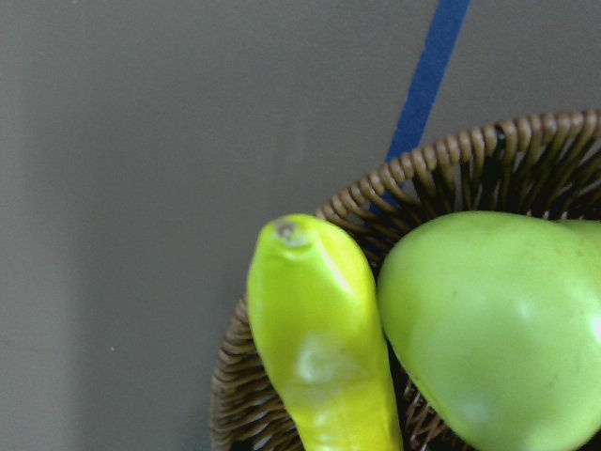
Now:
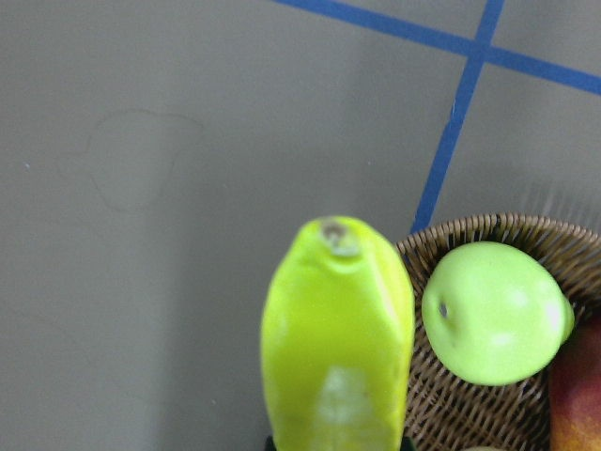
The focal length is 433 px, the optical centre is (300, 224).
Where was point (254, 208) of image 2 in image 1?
[130, 40]
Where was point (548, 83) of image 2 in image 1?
out of view
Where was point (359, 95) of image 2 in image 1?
out of view
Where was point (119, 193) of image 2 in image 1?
out of view
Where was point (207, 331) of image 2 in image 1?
[88, 254]
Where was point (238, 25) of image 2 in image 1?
out of view
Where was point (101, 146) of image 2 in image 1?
out of view
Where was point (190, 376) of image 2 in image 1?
[76, 318]
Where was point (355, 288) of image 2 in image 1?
moved
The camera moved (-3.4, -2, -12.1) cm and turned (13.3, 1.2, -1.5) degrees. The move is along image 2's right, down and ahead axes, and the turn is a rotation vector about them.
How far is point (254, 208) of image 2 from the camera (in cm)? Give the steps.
Same point in image 1: (130, 40)
Lens distortion: small
With the camera's turn undone = (130, 40) rotated by (-13.3, -1.2, 1.5) degrees = (135, 145)
Disparity in x = 135 - 254 = -119 px
Pixels from centre = 135 - 300 = -165 px
Depth = (focal length * move right - pixels from centre * move ahead) / disparity = (433 * (-3.4) - (-165) * (-12.1)) / (-119) = (-1472.2 - 1996.5) / (-119) = -3468.7 / (-119) = 29.1 cm
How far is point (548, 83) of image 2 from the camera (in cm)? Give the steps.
Same point in image 1: out of view, so can't triangulate
Estimated depth ~ 26.6 cm
